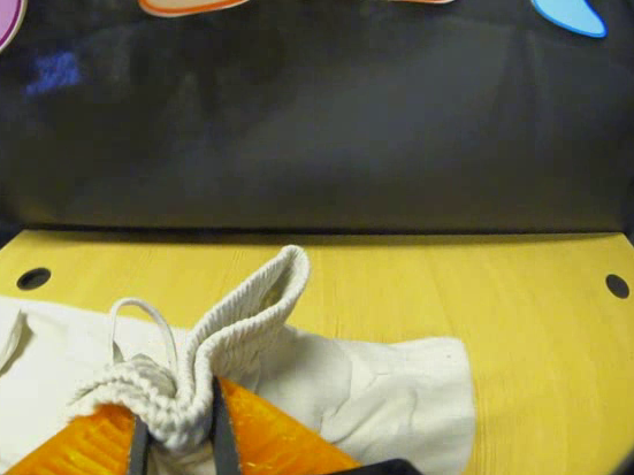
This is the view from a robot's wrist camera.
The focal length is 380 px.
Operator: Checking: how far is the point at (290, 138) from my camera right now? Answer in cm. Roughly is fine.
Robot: 35 cm
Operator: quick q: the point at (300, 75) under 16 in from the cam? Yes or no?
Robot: yes
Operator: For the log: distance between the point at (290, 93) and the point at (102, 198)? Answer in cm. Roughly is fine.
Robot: 27 cm
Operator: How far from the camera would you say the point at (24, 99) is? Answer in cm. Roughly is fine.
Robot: 28 cm
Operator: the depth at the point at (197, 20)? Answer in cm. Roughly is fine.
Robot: 25 cm
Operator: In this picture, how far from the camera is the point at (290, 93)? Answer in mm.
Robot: 313 mm
